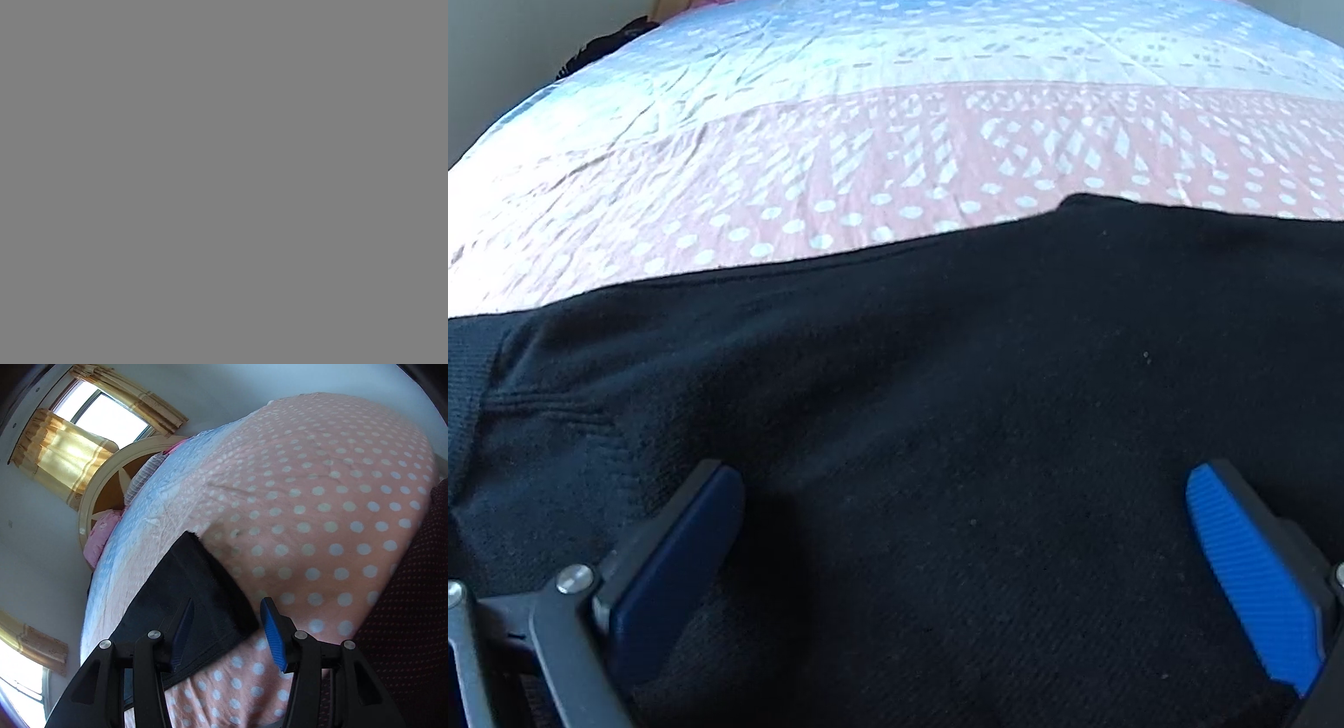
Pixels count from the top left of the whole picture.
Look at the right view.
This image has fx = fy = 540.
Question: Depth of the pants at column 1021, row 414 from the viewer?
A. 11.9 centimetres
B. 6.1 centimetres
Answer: A. 11.9 centimetres

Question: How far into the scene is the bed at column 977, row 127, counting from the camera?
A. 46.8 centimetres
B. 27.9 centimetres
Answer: B. 27.9 centimetres

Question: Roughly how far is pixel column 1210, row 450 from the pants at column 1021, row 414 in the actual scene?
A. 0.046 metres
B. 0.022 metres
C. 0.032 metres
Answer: A. 0.046 metres

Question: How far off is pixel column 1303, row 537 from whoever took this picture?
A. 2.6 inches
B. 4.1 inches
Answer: A. 2.6 inches

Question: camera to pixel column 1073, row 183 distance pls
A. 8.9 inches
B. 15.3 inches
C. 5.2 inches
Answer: A. 8.9 inches

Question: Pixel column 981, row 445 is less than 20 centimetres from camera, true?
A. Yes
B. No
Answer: A. Yes

